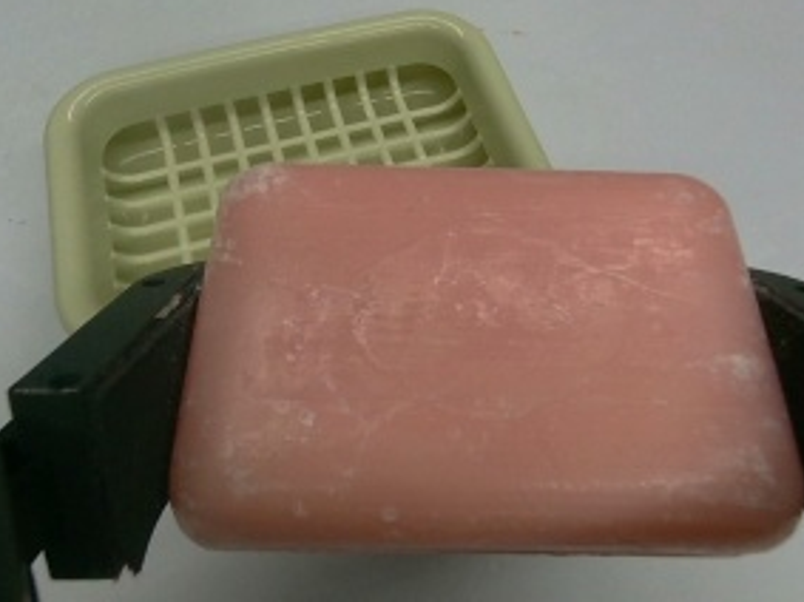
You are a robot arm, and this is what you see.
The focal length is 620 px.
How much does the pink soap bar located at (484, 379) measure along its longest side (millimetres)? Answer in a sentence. Measured end to end, the pink soap bar located at (484, 379) is approximately 71mm.
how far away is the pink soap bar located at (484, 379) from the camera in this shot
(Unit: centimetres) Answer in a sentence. The z-distance from the camera to the pink soap bar located at (484, 379) is 7.3cm.
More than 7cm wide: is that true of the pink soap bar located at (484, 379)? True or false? false
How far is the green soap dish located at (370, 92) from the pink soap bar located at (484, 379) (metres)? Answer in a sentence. Measured point to point, the green soap dish located at (370, 92) and the pink soap bar located at (484, 379) are 0.133m apart.
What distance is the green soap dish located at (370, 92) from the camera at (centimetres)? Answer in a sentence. Seen from the camera, the green soap dish located at (370, 92) lies at a depth of 18.7cm.
